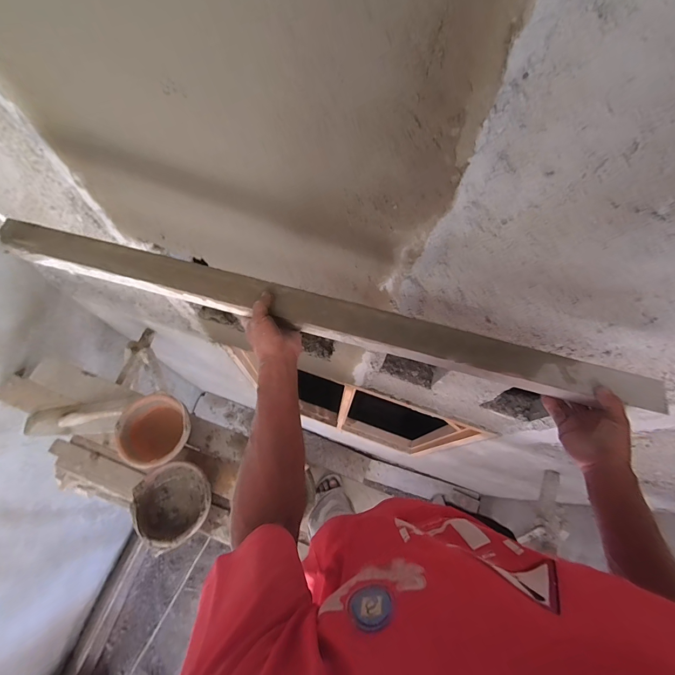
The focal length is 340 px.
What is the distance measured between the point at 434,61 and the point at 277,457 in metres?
0.434

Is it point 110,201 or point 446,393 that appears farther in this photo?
point 446,393

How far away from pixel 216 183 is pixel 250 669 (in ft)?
1.890

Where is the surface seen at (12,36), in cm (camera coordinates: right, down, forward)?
(-40.0, -36.9, 42.3)

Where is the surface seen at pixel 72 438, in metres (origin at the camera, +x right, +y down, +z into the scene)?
(-1.079, 0.410, 1.392)

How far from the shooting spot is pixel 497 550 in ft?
1.013

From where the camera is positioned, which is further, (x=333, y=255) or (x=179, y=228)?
(x=179, y=228)

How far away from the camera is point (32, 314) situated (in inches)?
60.69

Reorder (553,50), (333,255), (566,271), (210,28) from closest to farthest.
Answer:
(553,50) → (210,28) → (566,271) → (333,255)

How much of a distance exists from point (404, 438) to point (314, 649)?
237.1 centimetres

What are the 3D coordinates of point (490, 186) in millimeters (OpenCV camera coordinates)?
(174, -171, 388)

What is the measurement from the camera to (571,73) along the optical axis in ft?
0.932

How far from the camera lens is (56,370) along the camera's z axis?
5.103ft

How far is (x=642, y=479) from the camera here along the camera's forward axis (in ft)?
3.961

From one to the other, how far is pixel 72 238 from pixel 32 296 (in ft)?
4.292

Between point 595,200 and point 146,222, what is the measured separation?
0.773 m

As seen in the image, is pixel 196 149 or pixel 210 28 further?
pixel 196 149

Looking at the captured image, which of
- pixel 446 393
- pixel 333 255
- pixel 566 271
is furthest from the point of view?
pixel 446 393

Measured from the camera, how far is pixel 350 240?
540 millimetres

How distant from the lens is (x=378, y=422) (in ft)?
8.163

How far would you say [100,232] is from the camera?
0.884 meters

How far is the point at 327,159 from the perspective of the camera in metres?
0.423

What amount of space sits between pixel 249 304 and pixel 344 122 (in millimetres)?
284
